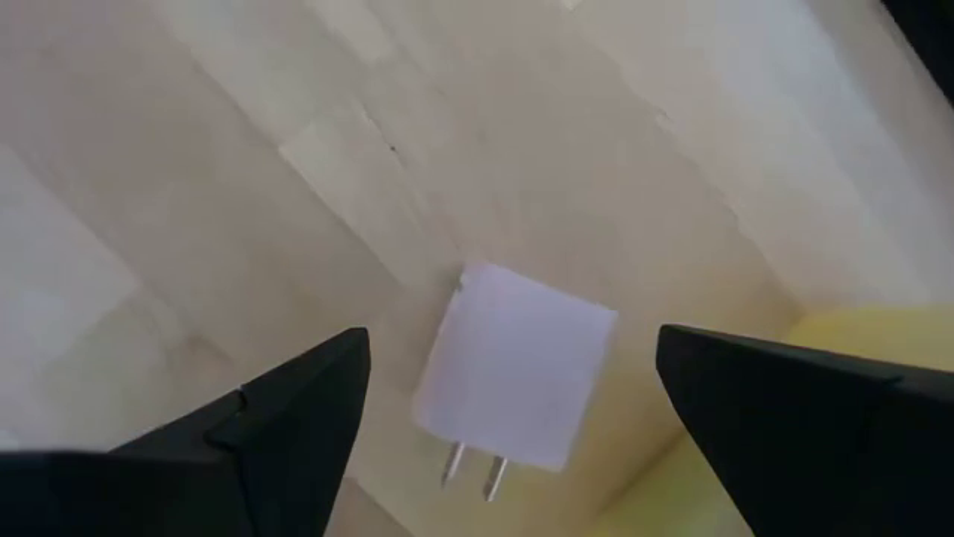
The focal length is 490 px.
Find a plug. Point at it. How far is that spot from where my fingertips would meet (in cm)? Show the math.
Where the fingertips would meet: pixel (521, 349), depth ≈ 10.9 cm
Plug: pixel (515, 366), depth ≈ 14.6 cm
Ahead = object depth − fingertip depth = 14.6 − 10.9 = 3.7 cm
Right of the fingertips ≈ 0.2 cm
Down from the fingertips ≈ 1.1 cm
Distance = √(ahead² + right² + down²) = √(3.7² + 0.2² + 1.1²) = 3.9 cm
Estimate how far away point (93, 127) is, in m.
0.122
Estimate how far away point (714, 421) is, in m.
0.088
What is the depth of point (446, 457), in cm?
14.2
